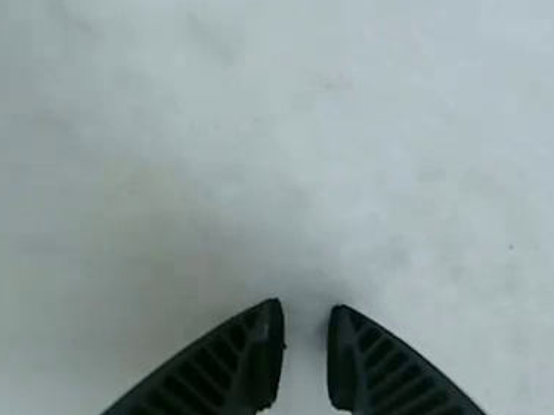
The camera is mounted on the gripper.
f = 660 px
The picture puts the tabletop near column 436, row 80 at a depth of 0.12 m.
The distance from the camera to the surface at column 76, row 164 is 0.14 m.
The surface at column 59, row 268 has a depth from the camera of 0.14 m.
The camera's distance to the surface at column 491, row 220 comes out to 0.13 m.
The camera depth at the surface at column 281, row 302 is 0.14 m.
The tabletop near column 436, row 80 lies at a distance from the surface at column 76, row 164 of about 0.07 m.
